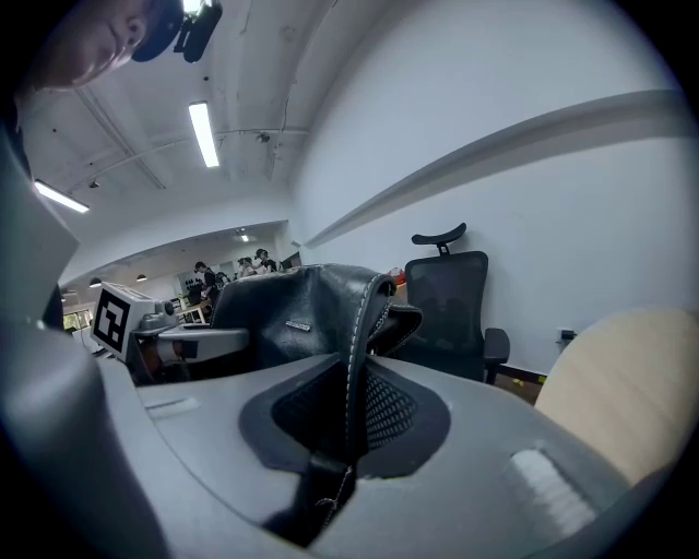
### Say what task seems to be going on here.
Handling a black leather-like bag with a gripper.

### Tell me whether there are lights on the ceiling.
Yes, there are.

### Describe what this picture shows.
A wide-angle view from a gripper shows a black leather-like item with pale stitching held up close, with an office chair, white walls and a few people in the background.

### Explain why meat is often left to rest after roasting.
Resting helps the meat hold on to its juices when it is sliced.

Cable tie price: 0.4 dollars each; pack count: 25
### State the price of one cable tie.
0.4 dollars

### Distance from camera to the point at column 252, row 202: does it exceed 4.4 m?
No.

